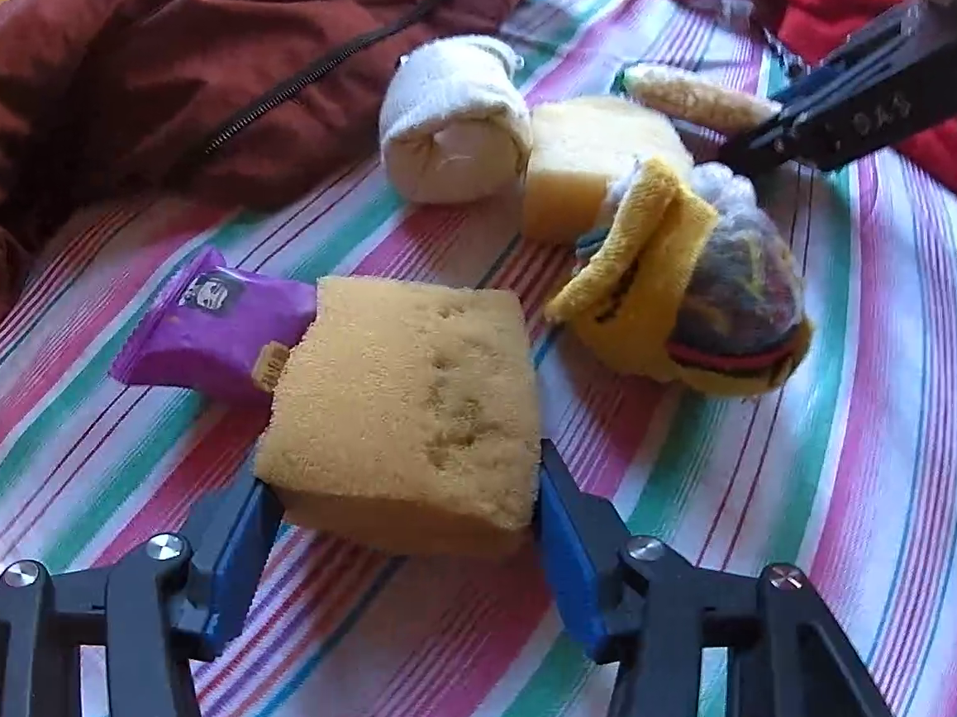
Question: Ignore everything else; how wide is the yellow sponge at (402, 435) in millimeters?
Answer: 57 mm.

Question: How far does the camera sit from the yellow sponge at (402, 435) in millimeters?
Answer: 101 mm.

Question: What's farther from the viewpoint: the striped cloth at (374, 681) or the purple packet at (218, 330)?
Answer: The purple packet.

